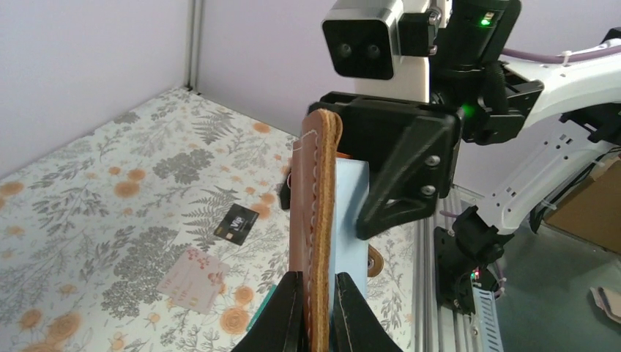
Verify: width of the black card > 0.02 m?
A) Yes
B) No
A
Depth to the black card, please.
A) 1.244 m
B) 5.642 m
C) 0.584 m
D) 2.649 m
C
